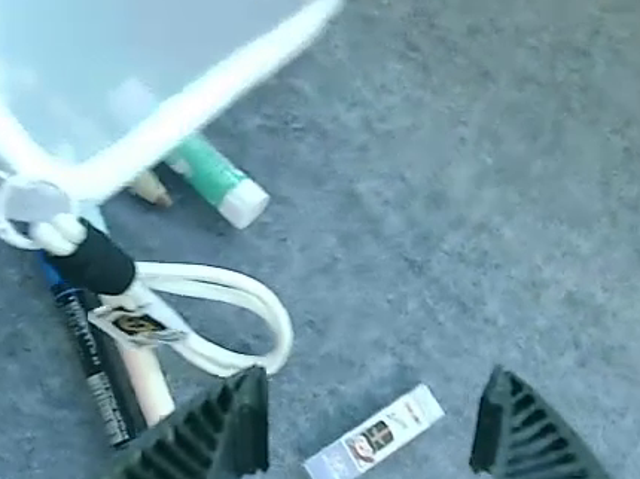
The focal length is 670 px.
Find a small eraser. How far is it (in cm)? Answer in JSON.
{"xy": [416, 409], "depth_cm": 27.0}
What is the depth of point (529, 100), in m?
0.339
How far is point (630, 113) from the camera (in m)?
0.347
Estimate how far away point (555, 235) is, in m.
0.319
